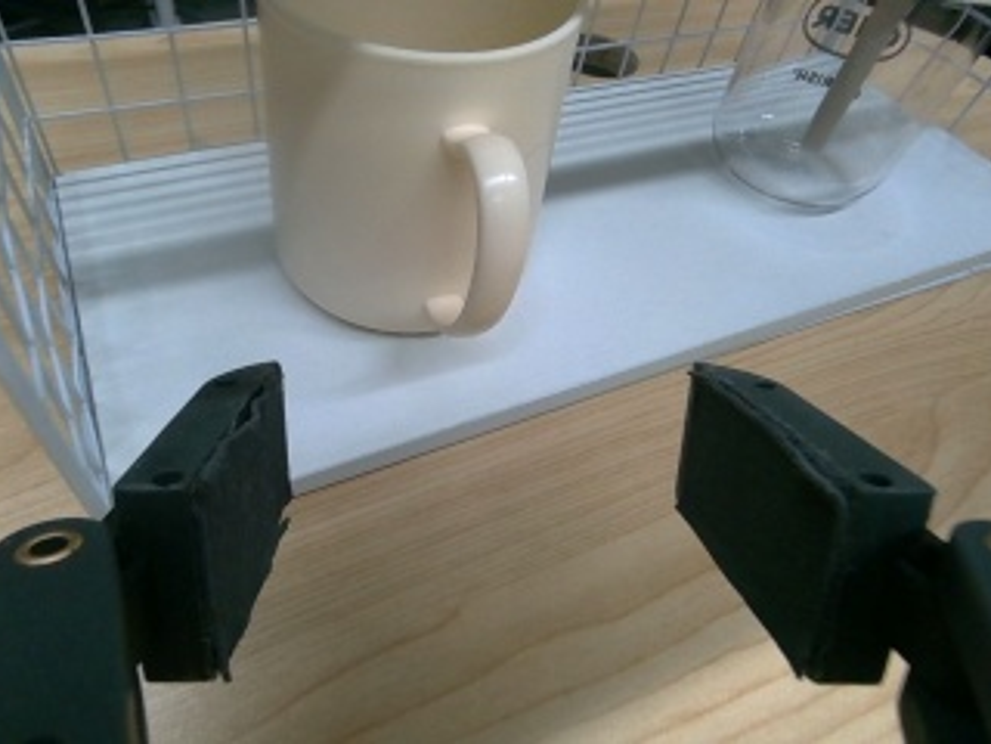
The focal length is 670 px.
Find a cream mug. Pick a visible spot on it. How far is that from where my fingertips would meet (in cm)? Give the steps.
Where the fingertips would meet: pixel (475, 417), depth ≈ 11.4 cm
Cream mug: pixel (382, 153), depth ≈ 15.6 cm
Ahead = object depth − fingertip depth = 15.6 − 11.4 = 4.2 cm
Right of the fingertips ≈ -1.8 cm
Down from the fingertips ≈ -5.8 cm
Total distance = √(ahead² + right² + down²) = √(4.2² + (-1.8)² + (-5.8)²) = 7.4 cm
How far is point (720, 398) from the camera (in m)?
0.091
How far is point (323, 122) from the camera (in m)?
0.157
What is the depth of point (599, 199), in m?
0.264
